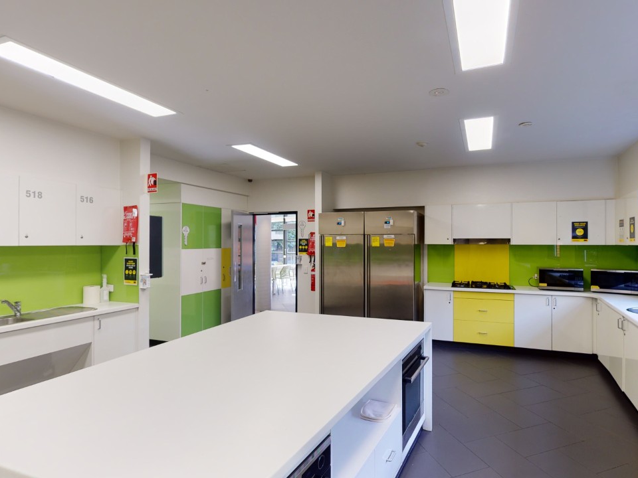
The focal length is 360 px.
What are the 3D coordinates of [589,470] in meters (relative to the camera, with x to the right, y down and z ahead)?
(1.77, 1.51, 2.15)

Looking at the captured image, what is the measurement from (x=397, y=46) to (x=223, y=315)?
4.94 meters

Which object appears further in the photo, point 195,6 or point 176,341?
point 176,341

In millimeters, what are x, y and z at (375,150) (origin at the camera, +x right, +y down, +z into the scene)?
(703, -1081, 4281)

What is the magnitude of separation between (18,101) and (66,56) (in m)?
1.21

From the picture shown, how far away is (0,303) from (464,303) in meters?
4.96

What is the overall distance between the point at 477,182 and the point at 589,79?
2.77m

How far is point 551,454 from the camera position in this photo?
2.34 meters

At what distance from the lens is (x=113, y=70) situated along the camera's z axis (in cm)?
248

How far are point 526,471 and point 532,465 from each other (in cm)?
9

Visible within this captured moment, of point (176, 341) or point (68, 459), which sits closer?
point (68, 459)

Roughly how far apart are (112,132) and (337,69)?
2.72 metres

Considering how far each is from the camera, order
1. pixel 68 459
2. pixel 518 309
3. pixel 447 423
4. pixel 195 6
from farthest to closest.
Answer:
pixel 518 309 > pixel 447 423 > pixel 195 6 > pixel 68 459

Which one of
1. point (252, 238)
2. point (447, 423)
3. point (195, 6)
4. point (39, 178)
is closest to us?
point (195, 6)

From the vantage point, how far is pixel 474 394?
3345 millimetres

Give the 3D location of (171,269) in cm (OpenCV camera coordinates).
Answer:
(-203, 42, 524)

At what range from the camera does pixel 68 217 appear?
11.7 ft

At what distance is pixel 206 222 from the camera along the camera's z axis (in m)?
5.63

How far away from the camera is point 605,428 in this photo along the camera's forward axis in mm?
2610

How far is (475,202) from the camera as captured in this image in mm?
5010

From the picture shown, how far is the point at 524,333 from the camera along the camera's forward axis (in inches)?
172

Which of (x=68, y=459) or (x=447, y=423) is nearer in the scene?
(x=68, y=459)

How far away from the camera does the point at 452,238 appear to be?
4.91m
